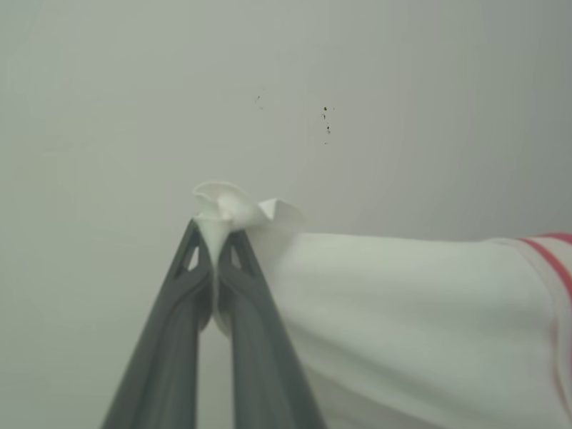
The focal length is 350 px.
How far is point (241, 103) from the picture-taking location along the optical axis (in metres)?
0.470

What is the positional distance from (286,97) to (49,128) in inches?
12.54

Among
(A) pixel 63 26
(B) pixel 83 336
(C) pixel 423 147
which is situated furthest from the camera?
(C) pixel 423 147

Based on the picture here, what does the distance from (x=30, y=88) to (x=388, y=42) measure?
481 millimetres

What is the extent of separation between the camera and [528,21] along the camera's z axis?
1.738 feet

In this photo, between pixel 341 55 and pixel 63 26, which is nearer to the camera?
pixel 63 26

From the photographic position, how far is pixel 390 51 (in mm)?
500

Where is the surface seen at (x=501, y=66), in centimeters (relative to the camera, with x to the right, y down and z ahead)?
(30.6, -21.3, 53.6)

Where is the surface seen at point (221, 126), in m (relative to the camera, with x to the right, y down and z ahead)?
(-0.089, -0.121, 0.470)

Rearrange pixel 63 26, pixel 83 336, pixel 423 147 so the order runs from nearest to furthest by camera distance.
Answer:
1. pixel 63 26
2. pixel 83 336
3. pixel 423 147

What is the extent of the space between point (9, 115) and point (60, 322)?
0.286 meters

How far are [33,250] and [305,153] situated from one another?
1.309ft

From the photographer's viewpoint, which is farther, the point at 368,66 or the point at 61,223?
the point at 368,66

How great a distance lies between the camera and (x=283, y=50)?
1.538ft

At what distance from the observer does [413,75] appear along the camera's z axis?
51.3 centimetres

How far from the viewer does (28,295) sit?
424 mm

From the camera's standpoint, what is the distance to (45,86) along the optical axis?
39.4cm

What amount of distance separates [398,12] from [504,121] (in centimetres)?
22.7

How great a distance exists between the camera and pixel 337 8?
1.557ft

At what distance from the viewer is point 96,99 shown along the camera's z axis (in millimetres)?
415

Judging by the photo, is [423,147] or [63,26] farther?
[423,147]

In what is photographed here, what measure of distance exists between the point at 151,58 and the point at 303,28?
208 millimetres

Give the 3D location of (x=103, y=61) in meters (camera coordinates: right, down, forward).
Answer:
(-0.232, -0.197, 0.409)
